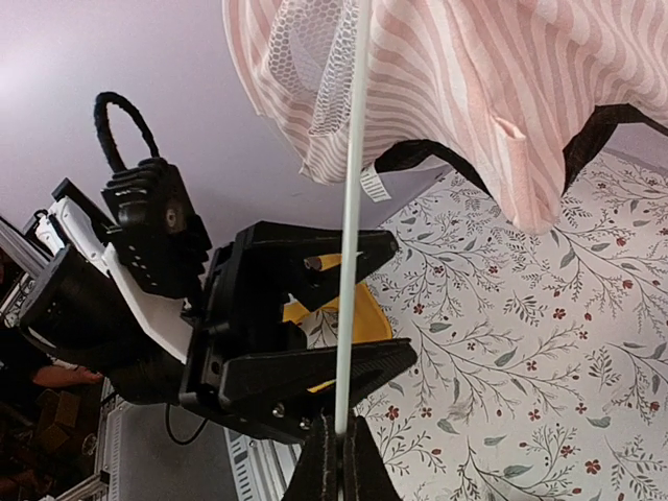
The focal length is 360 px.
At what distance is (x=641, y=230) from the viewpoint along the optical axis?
379 mm

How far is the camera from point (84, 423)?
2.059 metres

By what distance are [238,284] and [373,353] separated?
0.264 ft

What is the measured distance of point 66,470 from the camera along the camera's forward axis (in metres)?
1.824

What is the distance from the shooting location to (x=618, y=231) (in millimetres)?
403

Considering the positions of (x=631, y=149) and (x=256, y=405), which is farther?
(x=631, y=149)

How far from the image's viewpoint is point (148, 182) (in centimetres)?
11.4

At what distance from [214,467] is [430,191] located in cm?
65.1

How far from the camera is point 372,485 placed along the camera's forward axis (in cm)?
6.0

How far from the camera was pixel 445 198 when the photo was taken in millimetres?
661

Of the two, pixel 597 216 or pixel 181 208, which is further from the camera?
pixel 597 216

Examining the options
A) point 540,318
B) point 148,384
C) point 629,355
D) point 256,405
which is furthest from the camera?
point 540,318

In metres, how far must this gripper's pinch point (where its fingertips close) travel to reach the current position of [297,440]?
0.081

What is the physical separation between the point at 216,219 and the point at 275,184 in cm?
13.4

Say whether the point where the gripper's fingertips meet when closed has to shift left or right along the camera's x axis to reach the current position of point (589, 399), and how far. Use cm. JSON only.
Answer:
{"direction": "right", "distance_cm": 27.6}

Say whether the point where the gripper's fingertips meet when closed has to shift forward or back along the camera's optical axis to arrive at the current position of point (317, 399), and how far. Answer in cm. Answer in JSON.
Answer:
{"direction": "forward", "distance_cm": 6.9}

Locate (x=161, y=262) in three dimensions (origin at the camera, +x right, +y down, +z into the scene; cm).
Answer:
(-6.5, 0.5, 12.3)

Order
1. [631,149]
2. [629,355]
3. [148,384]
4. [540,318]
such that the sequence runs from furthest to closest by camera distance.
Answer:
[631,149] → [540,318] → [629,355] → [148,384]

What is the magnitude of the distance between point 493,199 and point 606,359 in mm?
352

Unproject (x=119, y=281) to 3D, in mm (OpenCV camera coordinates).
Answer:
(-86, 13, 124)

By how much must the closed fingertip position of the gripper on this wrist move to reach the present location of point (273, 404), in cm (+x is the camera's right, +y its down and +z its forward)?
(-2.8, 1.6, 5.1)

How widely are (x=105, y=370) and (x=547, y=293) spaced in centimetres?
48.6

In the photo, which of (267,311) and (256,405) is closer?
(256,405)

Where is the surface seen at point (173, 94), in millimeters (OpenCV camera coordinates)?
(-279, -266, 532)

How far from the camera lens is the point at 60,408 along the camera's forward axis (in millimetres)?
1973

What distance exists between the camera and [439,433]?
1.210ft

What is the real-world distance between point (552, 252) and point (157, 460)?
78.3cm
